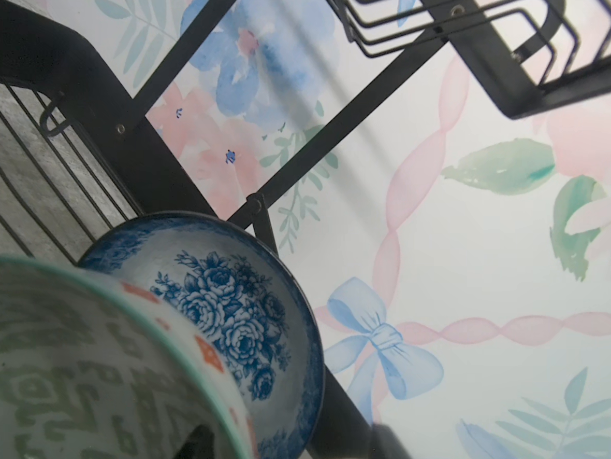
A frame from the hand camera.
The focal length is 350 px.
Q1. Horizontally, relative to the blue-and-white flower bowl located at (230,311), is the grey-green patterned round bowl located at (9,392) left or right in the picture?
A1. Left.

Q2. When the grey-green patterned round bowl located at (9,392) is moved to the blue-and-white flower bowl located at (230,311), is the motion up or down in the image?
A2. Up.

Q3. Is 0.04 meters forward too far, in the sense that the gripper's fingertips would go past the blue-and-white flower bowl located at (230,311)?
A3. No.

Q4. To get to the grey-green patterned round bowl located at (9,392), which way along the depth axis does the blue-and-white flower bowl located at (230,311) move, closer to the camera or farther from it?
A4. Closer.

